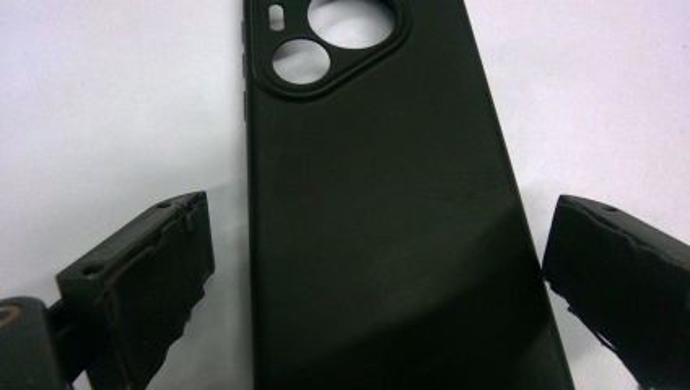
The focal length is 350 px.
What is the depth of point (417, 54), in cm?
10.2
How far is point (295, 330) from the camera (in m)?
0.081
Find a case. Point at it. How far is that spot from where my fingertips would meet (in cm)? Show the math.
Where the fingertips would meet: at (375, 219), depth ≈ 11.4 cm
Case: at (391, 212), depth ≈ 8.9 cm
Forward = object depth − fingertip depth = 8.9 − 11.4 = -2.5 cm
Right of the fingertips ≈ 0.2 cm
Down from the fingertips ≈ -0.3 cm
Distance = √(forward² + right² + down²) = √((-2.5)² + 0.2² + (-0.3)²) = 2.5 cm
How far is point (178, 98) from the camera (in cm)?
11.4
